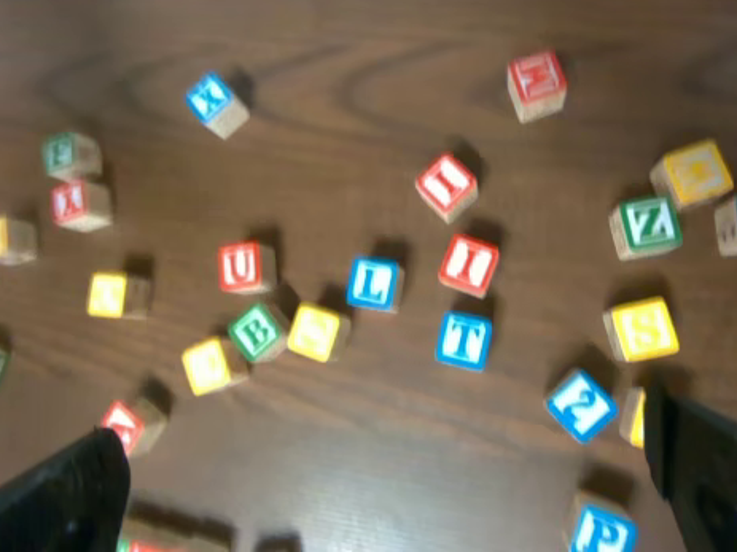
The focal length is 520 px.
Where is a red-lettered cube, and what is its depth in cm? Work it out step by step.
Pixel: (538, 85)
Edge pixels: (527, 57), (547, 114)
Apparent size = √((547 - 527)² + (114 - 57)²) = 60 px
Real size ≈ 4.0 cm
Distance from the camera = focal length · real size / apparent size = 520 · 4.0 / 60 = 34.7 cm
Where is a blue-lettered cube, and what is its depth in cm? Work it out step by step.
Pixel: (464, 339)
Edge pixels: (459, 366), (469, 316)
Apparent size = √((469 - 459)² + (366 - 316)²) = 51 px
Real size ≈ 3.1 cm
Distance from the camera = focal length · real size / apparent size = 520 · 3.1 / 51 = 31.6 cm
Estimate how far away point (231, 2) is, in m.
0.425
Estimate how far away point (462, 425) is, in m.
0.343
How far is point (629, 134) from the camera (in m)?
0.343
